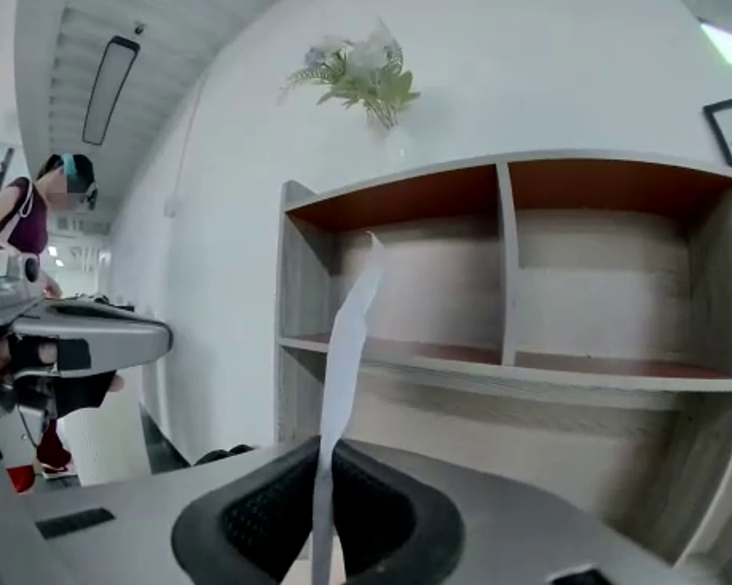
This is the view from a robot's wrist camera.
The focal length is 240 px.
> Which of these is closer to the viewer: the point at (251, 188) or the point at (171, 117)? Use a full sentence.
Comparing how far the point at (251, 188) and the point at (171, 117) are from the camera, the nearer is the point at (251, 188).
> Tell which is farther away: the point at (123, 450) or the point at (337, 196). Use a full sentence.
Seen from the camera, of the point at (123, 450) and the point at (337, 196) the further one is the point at (123, 450).
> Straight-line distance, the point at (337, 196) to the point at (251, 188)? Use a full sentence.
Between the point at (337, 196) and the point at (251, 188), the distance is 0.490 meters.
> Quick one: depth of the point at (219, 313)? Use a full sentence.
The distance from the camera to the point at (219, 313) is 0.691 meters.
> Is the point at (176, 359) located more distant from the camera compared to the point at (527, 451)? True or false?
true
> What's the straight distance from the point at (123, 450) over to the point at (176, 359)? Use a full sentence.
Measured point to point, the point at (123, 450) and the point at (176, 359) are 0.456 meters apart.
